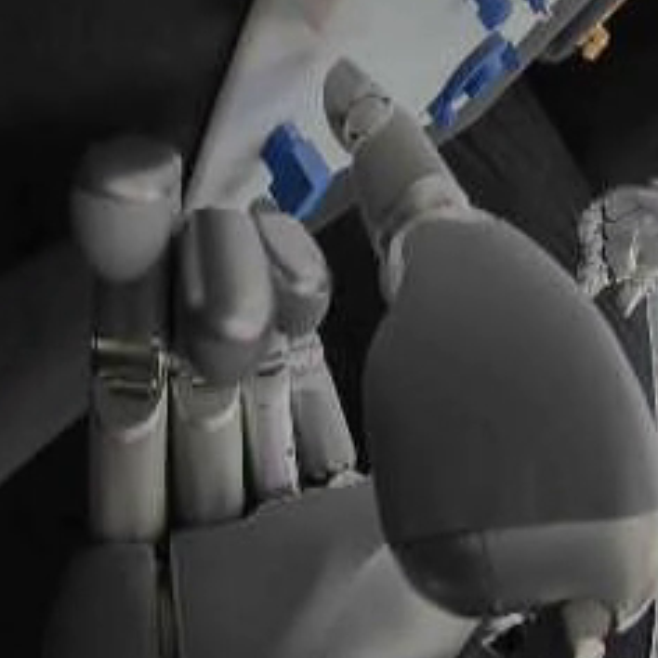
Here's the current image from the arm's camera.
estimated 3D distance, the spot at pixel (182, 6) to the spot at pixel (319, 146): 4.0 inches
the spot at pixel (182, 6) range from camera: 2.8 inches
the spot at pixel (441, 62) depth: 7.5 inches
additional distance the spot at pixel (634, 143) beyond the spot at pixel (319, 146): 85.3 inches
